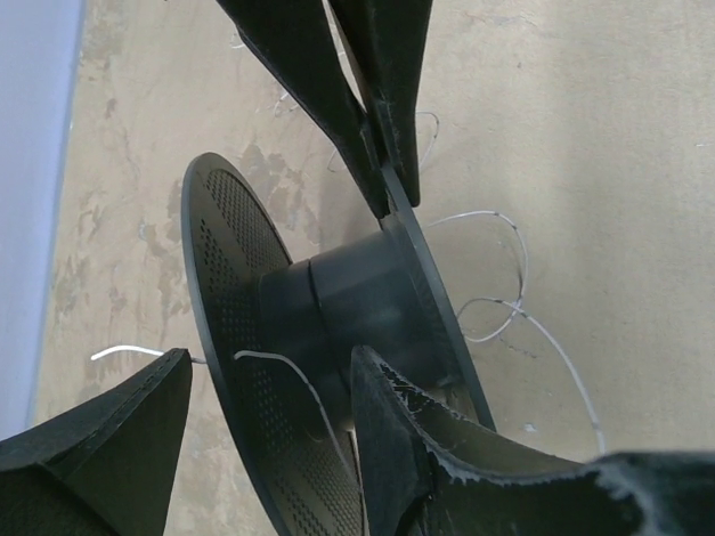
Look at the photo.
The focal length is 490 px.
- the black spool at 342,286 L-R distance from jaws (m): right: 0.03
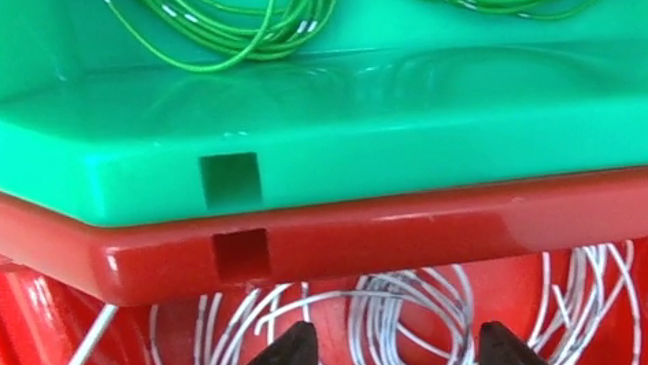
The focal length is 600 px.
- the red box at 580,214 L-R distance from jaws (m): right: 0.03
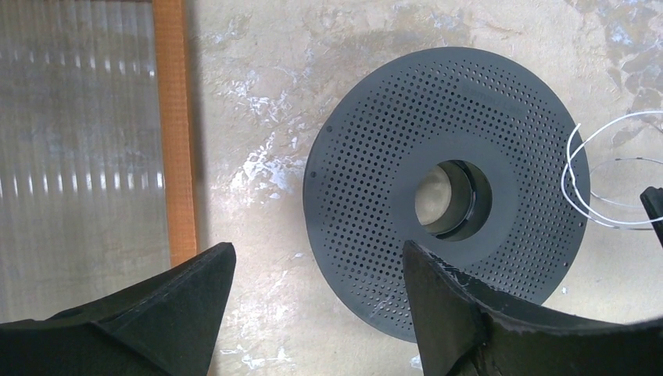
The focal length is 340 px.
- the wooden rack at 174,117 L-R distance from jaws (m): left: 0.11
